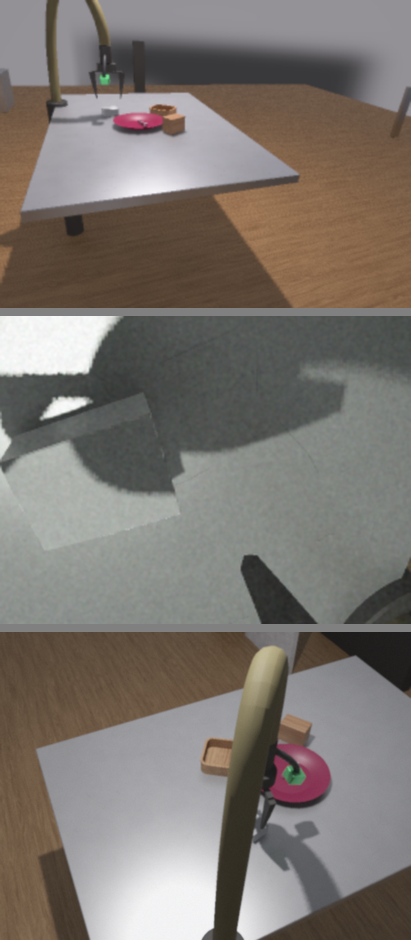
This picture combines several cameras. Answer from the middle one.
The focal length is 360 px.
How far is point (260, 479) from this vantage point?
0.612ft

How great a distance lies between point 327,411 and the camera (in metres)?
0.18

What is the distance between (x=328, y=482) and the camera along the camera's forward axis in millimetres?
200

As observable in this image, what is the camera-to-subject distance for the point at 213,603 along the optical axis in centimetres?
22.4

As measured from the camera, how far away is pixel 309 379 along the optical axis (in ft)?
0.55

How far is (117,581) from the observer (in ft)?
0.65

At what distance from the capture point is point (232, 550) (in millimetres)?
205

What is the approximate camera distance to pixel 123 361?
0.468 ft

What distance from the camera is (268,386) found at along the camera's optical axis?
0.539 feet

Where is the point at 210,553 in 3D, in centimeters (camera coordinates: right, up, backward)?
(0.4, -4.6, -20.2)

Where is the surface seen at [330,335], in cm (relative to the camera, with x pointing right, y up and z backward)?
(6.3, 6.1, -16.1)
